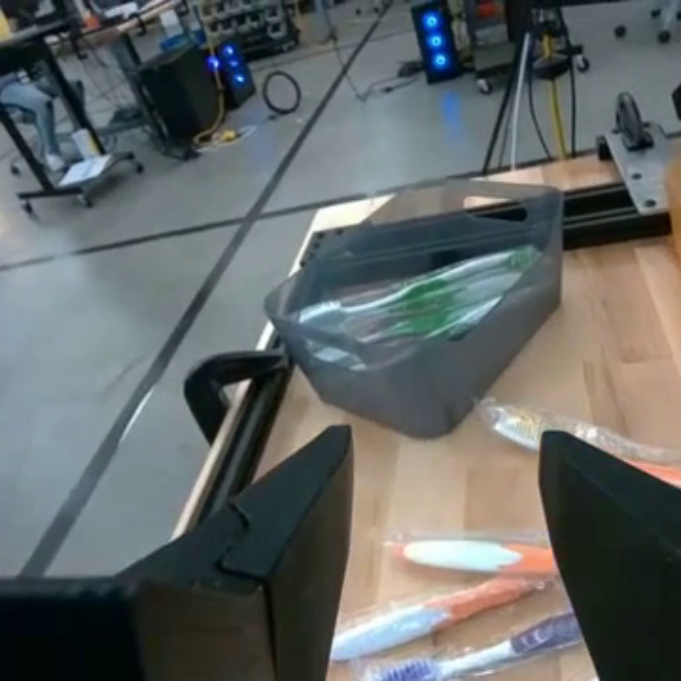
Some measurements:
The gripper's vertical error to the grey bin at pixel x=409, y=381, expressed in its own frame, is 9.0 cm down.
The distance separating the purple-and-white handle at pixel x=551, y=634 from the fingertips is 20.1 cm.
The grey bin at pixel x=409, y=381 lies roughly 25.9 cm from the fingertips.
